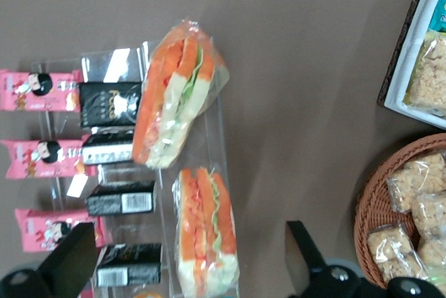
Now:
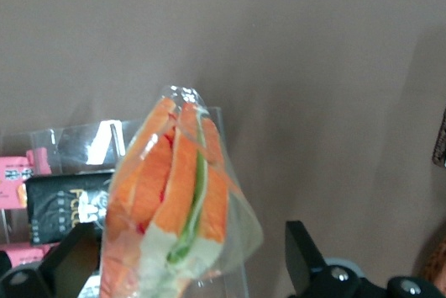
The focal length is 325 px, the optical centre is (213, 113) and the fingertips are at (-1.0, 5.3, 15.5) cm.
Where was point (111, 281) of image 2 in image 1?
[143, 128]
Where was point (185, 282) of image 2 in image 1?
[187, 120]
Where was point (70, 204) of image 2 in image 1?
[108, 100]
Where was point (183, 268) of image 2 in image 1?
[188, 106]
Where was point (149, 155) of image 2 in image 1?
[171, 48]
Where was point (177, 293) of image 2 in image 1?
[182, 135]
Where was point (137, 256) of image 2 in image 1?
[161, 103]
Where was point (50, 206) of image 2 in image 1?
[95, 101]
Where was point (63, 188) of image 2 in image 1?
[104, 89]
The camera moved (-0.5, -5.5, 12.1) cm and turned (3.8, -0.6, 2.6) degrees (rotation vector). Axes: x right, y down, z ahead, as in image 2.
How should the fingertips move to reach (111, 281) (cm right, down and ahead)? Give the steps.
Match in image 1: (143, 128)
Lens distortion: small
Corrected for the turn = (143, 128) rotated by (-3.8, 0.6, -2.6) degrees = (147, 153)
Shift in y = 153 - 281 = -128 px
Pixels from centre = 153 - 113 = 40 px
Depth = (focal length * move down - pixels from centre * move ahead) / shift = (325 * (-5.5) - 40 * 12.1) / (-128) = (-1787.5 - 484) / (-128) = -2271.5 / (-128) = 17.7 cm
Right of the camera ≈ -5.6 cm
Down from the camera ≈ 9.3 cm
Offset = (right, down, depth) - fingertips = (-5.6, 9.3, 17.7) - (-1.0, 5.3, 15.5) = (-4.6, 4.0, 2.2) cm
Between the fingers? no
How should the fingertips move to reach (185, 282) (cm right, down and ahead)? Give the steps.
Match in image 1: (187, 120)
Lens distortion: small
Corrected for the turn = (187, 120) rotated by (-3.8, 0.6, -2.6) degrees = (191, 143)
Shift in y = 143 - 282 = -139 px
Pixels from centre = 143 - 113 = 30 px
Depth = (focal length * move down - pixels from centre * move ahead) / shift = (325 * (-5.5) - 30 * 12.1) / (-139) = (-1787.5 - 363) / (-139) = -2150.5 / (-139) = 15.5 cm
Right of the camera = (x - centre x) * depth / focal length = (185 - 213) * 15.5 / 325 = -1.3 cm
Down from the camera = (y - centre y) * depth / focal length = (282 - 113) * 15.5 / 325 = 8.1 cm
Offset = (right, down, depth) - fingertips = (-1.3, 8.1, 15.5) - (-1.0, 5.3, 15.5) = (-0.3, 2.8, 0.0) cm
Between the fingers? no
